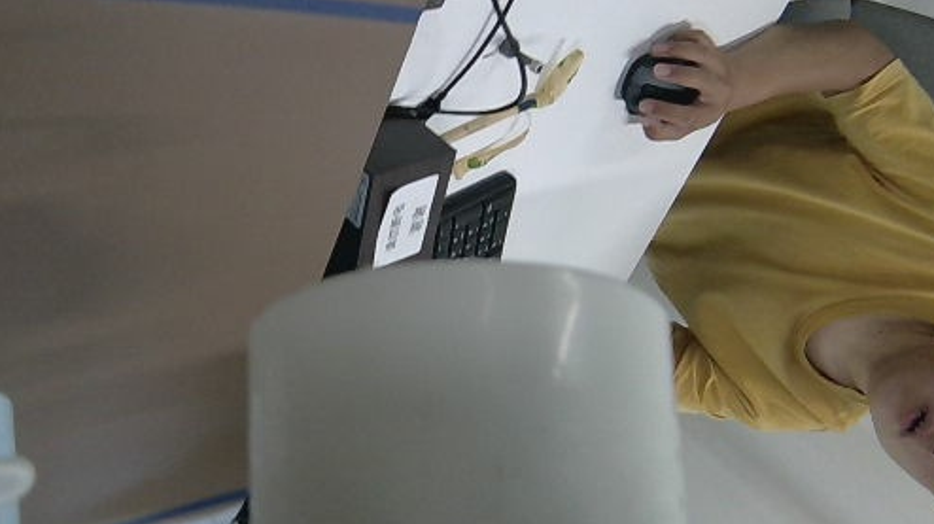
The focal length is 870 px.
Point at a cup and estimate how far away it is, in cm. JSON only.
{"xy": [462, 454], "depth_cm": 11.4}
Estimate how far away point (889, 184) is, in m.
1.118
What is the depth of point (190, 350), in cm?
54.1
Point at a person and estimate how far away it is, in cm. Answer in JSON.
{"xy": [802, 237], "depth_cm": 116.7}
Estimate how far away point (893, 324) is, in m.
1.080
